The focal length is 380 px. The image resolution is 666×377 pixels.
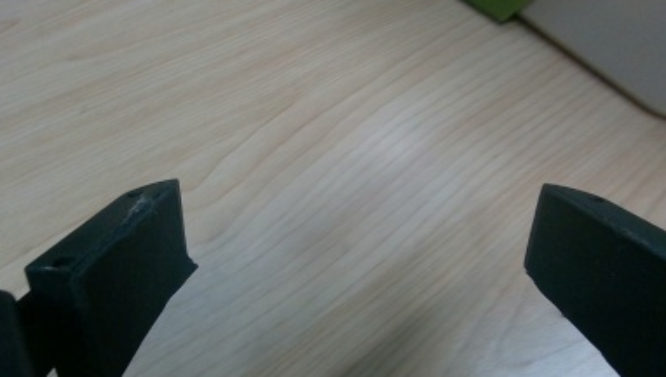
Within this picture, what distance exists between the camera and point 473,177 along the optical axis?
157 millimetres

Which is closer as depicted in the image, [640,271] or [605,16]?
[640,271]

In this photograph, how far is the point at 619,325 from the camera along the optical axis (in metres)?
0.067

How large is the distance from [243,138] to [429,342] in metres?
0.110

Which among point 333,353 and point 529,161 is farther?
point 529,161

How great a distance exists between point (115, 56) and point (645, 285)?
0.739ft

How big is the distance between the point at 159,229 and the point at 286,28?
0.157 meters

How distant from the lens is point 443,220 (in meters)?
0.148

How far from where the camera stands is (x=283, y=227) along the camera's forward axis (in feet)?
0.480

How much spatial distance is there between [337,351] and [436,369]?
0.106 feet

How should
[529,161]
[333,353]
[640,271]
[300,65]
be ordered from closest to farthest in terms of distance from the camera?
[640,271] → [333,353] → [529,161] → [300,65]

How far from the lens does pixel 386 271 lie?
138 millimetres

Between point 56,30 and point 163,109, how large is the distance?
94 millimetres

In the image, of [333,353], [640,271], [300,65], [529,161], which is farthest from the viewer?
[300,65]

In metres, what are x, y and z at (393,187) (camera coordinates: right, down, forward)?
(0.024, 0.000, 0.155)

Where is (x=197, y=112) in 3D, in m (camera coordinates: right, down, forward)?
(-0.063, -0.035, 0.174)

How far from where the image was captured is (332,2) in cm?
21.3

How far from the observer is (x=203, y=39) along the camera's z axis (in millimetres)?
198

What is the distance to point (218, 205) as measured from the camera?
151mm

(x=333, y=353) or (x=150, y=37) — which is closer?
(x=333, y=353)

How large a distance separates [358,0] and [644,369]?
0.205 metres

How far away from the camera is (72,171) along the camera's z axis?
158 millimetres

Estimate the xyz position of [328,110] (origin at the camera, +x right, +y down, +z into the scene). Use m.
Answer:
(-0.002, -0.036, 0.174)
